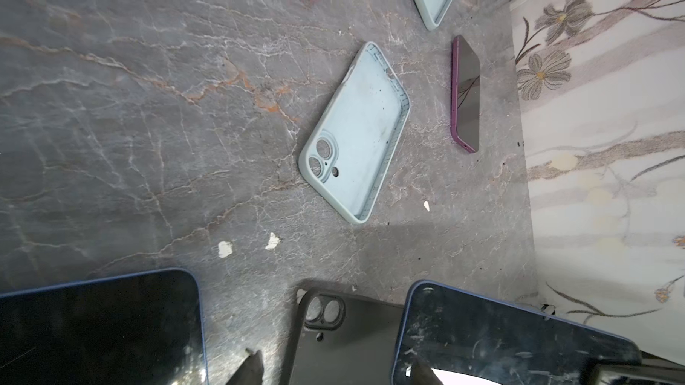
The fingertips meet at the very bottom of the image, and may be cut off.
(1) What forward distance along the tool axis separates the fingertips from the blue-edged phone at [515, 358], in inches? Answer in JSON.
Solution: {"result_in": 1.7}
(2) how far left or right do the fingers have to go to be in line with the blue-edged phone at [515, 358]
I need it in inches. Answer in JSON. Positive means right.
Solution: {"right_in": 4.4}
